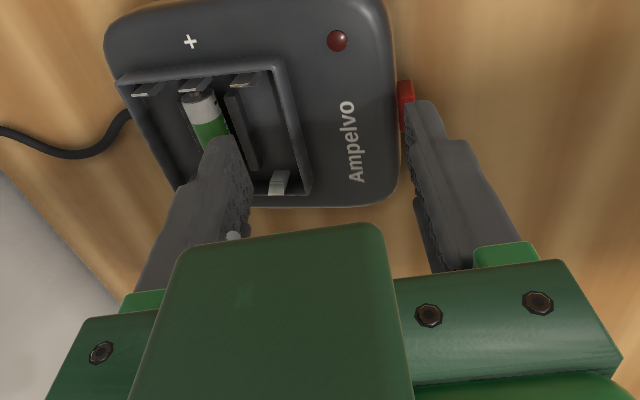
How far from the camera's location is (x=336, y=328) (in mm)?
44

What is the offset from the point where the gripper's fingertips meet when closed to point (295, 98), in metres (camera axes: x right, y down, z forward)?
(-0.012, -0.023, 0.013)

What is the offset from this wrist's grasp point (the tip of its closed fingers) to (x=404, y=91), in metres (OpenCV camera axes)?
(0.034, -0.025, 0.007)

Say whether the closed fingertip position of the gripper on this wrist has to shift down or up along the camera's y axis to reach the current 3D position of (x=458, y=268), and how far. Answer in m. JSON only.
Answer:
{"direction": "down", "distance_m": 0.036}

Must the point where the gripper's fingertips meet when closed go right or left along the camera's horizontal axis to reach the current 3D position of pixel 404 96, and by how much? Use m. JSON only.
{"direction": "right", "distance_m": 0.034}

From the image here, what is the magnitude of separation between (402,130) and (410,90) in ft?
0.057

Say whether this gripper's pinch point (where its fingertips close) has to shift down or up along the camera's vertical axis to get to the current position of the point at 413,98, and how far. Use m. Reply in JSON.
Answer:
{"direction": "up", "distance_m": 0.021}

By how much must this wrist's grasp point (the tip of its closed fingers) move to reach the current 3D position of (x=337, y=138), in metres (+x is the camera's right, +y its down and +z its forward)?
(0.007, -0.008, 0.023)

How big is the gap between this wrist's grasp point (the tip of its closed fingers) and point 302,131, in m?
0.028

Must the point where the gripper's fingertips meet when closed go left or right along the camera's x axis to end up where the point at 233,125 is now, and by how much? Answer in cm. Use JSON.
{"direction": "left", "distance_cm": 4.2}

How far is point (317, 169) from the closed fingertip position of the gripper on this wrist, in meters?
0.038

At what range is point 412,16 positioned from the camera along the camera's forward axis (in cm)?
15.9

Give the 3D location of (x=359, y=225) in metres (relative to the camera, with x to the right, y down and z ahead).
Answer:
(0.006, 0.004, 0.056)

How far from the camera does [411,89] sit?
0.164 metres

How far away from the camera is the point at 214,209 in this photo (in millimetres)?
119

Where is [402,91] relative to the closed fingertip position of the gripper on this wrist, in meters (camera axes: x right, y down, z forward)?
(0.033, -0.025, 0.007)

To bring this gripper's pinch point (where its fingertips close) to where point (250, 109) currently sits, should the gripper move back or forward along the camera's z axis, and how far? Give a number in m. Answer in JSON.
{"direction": "forward", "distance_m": 0.019}

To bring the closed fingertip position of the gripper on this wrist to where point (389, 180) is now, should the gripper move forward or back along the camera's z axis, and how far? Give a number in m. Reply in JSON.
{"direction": "forward", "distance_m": 0.033}
